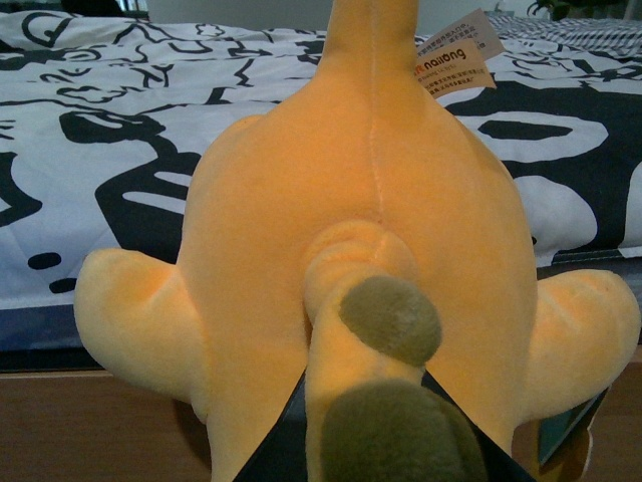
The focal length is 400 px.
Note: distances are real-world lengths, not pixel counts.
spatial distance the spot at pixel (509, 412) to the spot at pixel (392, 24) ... 11.6 cm
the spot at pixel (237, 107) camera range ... 35.8 cm
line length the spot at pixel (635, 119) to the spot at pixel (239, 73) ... 43.9 cm
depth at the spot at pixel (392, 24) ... 11.6 cm
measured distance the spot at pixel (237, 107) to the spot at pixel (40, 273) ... 21.8 cm
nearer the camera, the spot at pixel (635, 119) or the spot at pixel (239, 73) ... the spot at pixel (635, 119)
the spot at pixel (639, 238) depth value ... 21.7 cm
